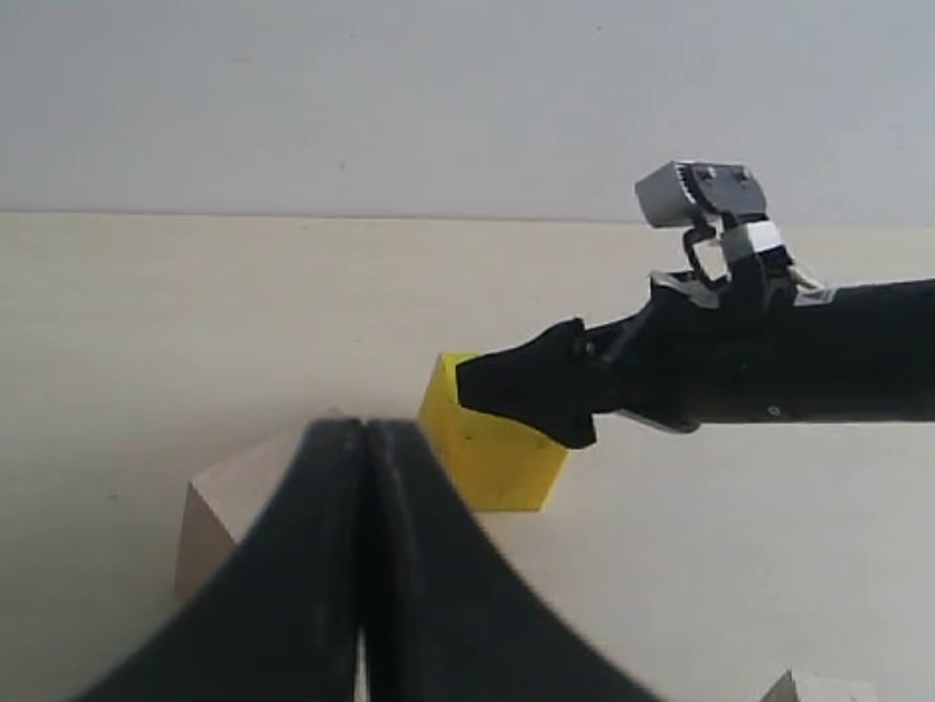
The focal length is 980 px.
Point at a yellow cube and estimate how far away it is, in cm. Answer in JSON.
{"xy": [500, 464], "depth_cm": 49.9}
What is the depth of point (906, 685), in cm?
49.5
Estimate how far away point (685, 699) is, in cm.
46.4
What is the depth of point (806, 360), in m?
0.35
